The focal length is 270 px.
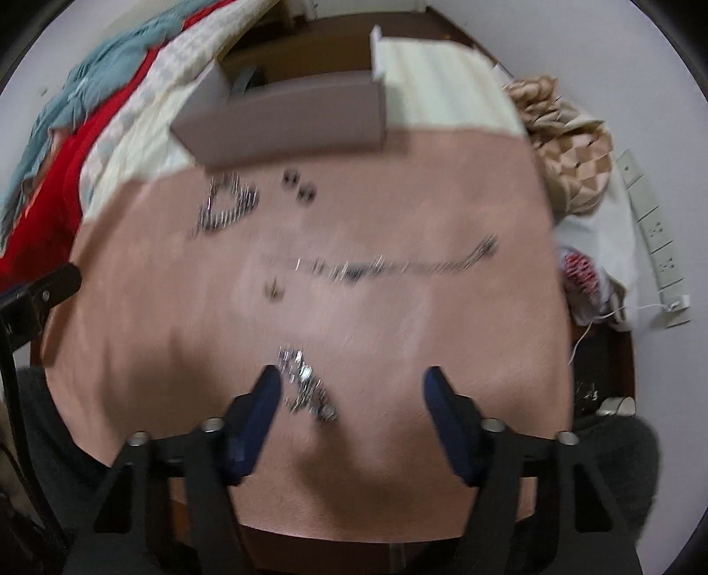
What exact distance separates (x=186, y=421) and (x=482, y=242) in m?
0.250

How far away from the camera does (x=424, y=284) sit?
167 millimetres

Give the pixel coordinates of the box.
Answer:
[283, 119]

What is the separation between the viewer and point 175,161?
0.764ft

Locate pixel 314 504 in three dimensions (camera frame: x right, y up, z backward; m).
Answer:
(-0.024, -0.130, -0.138)

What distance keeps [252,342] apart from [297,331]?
0.033m

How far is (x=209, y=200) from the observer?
208mm

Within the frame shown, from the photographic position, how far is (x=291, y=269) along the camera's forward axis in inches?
7.10

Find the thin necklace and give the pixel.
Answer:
[380, 265]

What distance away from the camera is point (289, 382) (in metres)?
0.161

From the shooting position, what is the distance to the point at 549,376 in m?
0.142

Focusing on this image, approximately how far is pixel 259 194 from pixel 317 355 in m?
0.136

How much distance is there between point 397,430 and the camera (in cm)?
14.6

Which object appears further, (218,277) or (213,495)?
(218,277)

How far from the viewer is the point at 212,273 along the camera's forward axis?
188 millimetres

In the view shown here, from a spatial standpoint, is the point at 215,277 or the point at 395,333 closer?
the point at 395,333

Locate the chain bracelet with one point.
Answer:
(228, 204)

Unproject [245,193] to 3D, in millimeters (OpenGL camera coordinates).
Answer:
(-89, 90, -204)

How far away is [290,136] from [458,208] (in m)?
0.144
